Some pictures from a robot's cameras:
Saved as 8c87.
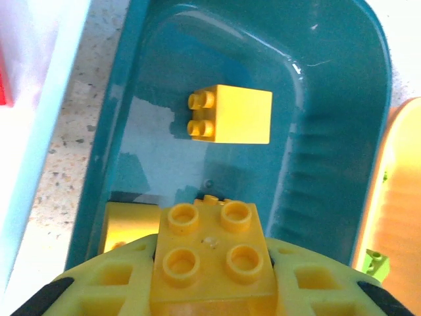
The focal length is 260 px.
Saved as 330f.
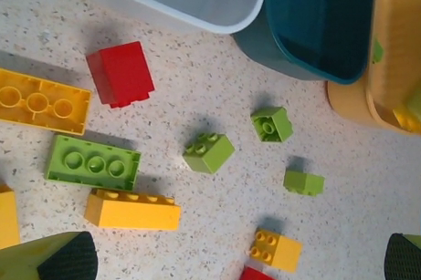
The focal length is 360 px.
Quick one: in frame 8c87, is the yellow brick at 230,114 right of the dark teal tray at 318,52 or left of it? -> left
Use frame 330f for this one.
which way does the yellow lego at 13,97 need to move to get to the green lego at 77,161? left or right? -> right
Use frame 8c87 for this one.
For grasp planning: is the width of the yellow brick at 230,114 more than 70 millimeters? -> No
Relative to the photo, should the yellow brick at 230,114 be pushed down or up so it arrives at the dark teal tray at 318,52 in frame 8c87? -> up
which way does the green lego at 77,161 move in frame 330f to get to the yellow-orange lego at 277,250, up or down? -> down
